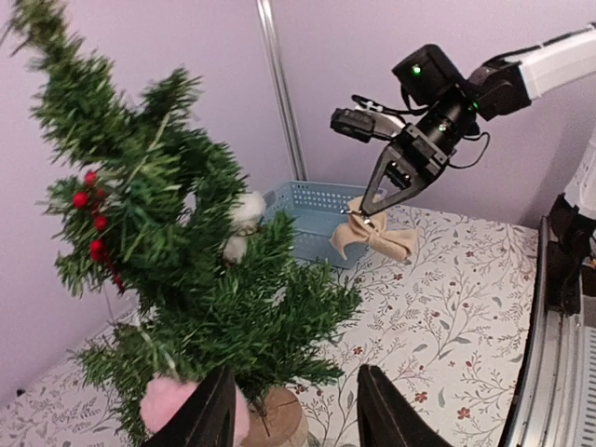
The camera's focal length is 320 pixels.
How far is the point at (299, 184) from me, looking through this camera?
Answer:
83.5cm
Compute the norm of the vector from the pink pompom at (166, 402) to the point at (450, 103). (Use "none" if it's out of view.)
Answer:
41.0cm
